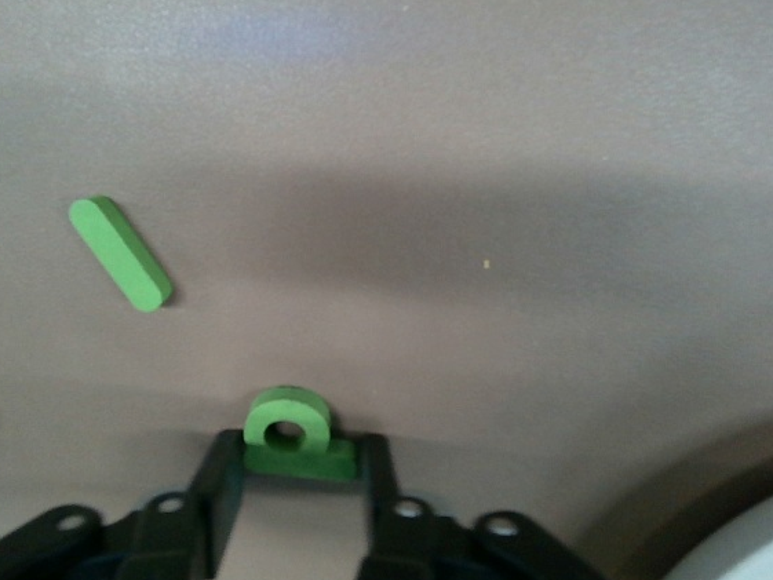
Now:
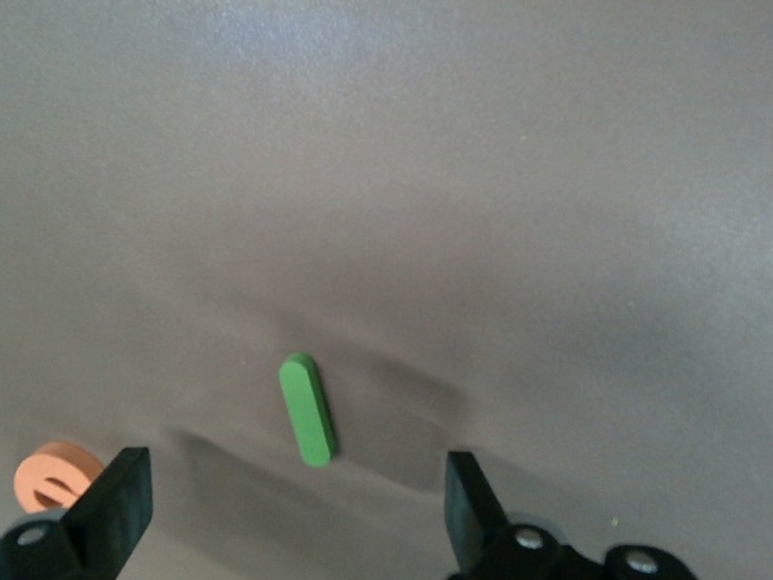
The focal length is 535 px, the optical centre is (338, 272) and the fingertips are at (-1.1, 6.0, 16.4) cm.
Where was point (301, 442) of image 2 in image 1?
[123, 287]
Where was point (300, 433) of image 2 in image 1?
[119, 276]
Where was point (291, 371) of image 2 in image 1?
[82, 213]
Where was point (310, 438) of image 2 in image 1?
[133, 280]
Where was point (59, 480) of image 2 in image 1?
out of view
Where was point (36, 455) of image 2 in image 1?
out of view
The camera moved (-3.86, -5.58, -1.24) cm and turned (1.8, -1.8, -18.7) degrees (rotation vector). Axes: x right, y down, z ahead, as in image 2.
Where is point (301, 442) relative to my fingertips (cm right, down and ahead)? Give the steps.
Match in image 1: (123, 287)
Lens distortion: small
Without the rotation = (123, 287) rotated by (-1.8, 1.8, 18.7) degrees = (146, 237)
Parallax in y = 237 - 442 = -205 px
Pixels from centre = 237 - 272 = -35 px
Depth = (focal length · move down - pixels from centre · move ahead) / parallax = (535 · (-5.58) - (-35) · (-1.24)) / (-205) = (-2985.3 - 43.4) / (-205) = -3028.7 / (-205) = 14.8 cm
Right of the camera = (x - centre x) · depth / focal length = (301 - 338) · 14.8 / 535 = -1.0 cm
Down from the camera = (y - centre y) · depth / focal length = (442 - 272) · 14.8 / 535 = 4.7 cm
From the fingertips = (right, down, depth) - fingertips = (-1.0, 4.7, 14.8) - (-1.1, 6.0, 16.4) = (0.1, -1.3, -1.6) cm
Between the fingers? maybe
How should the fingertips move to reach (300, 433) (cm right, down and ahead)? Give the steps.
Match in image 1: (119, 276)
Lens distortion: small
Without the rotation = (119, 276) rotated by (-1.8, 1.8, 18.7) degrees = (146, 226)
Parallax in y = 226 - 433 = -207 px
Pixels from centre = 226 - 272 = -46 px
Depth = (focal length · move down - pixels from centre · move ahead) / parallax = (535 · (-5.58) - (-46) · (-1.24)) / (-207) = (-2985.3 - 57.04) / (-207) = -3042.34 / (-207) = 14.7 cm
Right of the camera = (x - centre x) · depth / focal length = (300 - 338) · 14.7 / 535 = -1.0 cm
Down from the camera = (y - centre y) · depth / focal length = (433 - 272) · 14.7 / 535 = 4.4 cm
From the fingertips = (right, down, depth) - fingertips = (-1.0, 4.4, 14.7) - (-1.1, 6.0, 16.4) = (0.1, -1.6, -1.7) cm
Between the fingers? maybe
